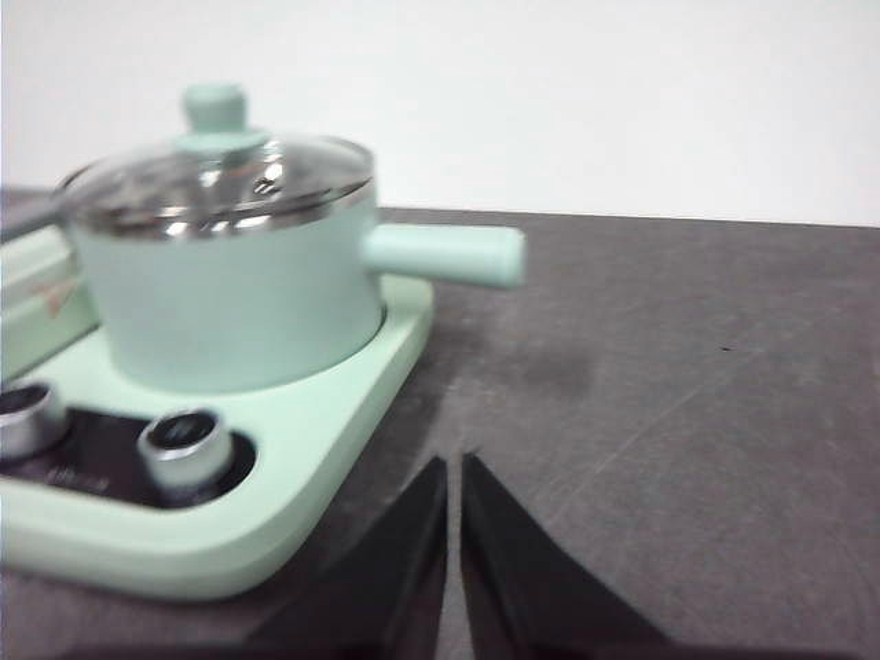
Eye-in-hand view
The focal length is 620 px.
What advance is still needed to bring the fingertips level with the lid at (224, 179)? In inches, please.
7.6 inches.

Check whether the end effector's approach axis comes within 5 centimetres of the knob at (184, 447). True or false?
False.

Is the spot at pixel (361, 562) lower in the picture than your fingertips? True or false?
True.

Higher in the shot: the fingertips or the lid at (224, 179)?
The lid at (224, 179).

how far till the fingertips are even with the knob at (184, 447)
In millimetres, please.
104 millimetres.

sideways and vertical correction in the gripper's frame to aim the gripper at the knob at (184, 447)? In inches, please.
4.1 inches left, then 2.3 inches down.

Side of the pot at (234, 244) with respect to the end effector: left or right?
Left.

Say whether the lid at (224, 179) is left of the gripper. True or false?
True.

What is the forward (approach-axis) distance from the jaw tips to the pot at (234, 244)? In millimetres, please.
165 millimetres.

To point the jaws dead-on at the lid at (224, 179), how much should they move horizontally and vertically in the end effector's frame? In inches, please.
4.2 inches left, then 1.2 inches up.

